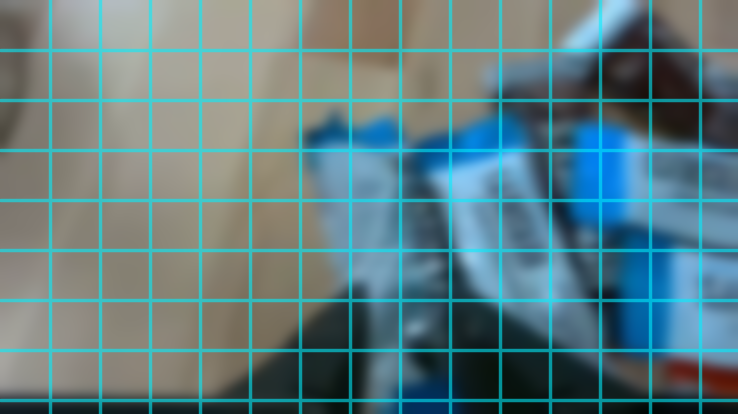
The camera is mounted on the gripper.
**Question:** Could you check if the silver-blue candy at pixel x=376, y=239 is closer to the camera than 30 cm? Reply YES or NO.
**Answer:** YES.

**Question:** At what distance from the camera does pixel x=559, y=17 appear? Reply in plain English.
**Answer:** The camera is 16.5 cm from pixel x=559, y=17.

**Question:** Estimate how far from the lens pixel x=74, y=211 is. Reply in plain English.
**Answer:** Looks like 14.7 cm.

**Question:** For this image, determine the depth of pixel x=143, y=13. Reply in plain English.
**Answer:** About 17.2 cm from the camera.

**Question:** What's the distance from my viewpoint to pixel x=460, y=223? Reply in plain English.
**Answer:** I'd estimate 12.6 cm.

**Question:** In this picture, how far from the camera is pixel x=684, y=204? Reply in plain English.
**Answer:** Close to 12.2 cm.

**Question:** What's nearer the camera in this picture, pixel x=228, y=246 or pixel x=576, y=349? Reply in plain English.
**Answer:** That's pixel x=576, y=349.

